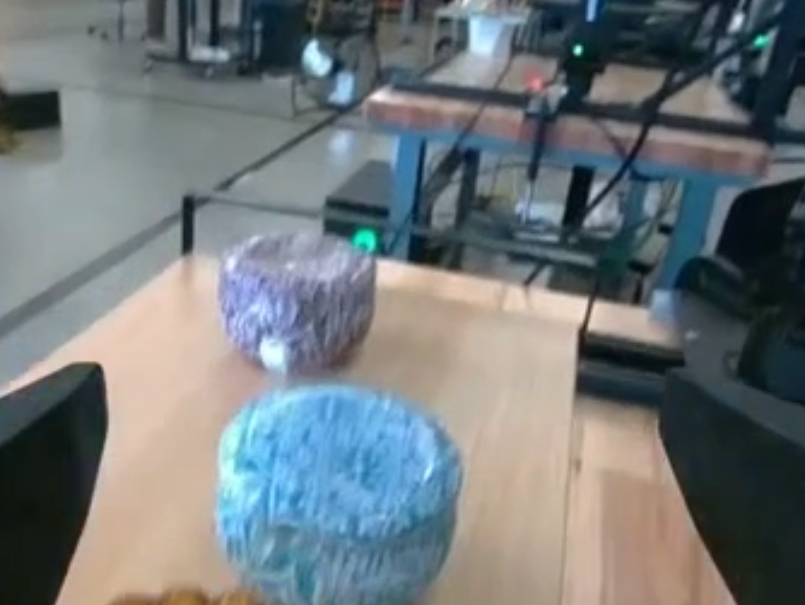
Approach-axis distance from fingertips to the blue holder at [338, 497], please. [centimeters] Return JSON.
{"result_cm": 5.9}
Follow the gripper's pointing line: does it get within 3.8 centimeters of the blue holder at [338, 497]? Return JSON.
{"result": false}
